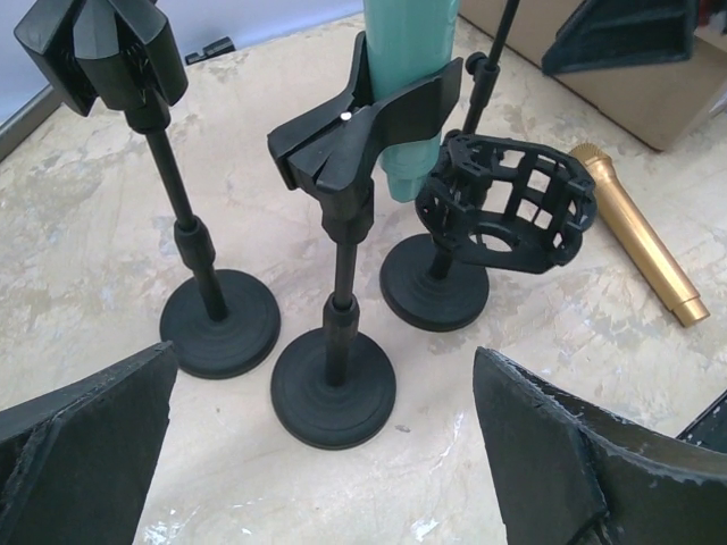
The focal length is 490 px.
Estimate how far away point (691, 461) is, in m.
0.068
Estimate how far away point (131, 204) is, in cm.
52.9
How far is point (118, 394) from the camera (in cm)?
10.8
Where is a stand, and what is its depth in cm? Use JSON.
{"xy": [98, 42], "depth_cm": 17.7}
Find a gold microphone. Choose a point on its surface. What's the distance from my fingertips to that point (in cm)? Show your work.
Where the fingertips would meet: pixel (325, 357), depth ≈ 14.8 cm
Gold microphone: pixel (646, 250), depth ≈ 51.1 cm
Forward = object depth - fingertip depth = 51.1 - 14.8 = 36.3 cm
Right of the fingertips ≈ 31.9 cm
Down from the fingertips ≈ -5.2 cm
Straight-line distance = √(forward² + right² + down²) = √(36.3² + 31.9² + (-5.2)²) = 48.6 cm
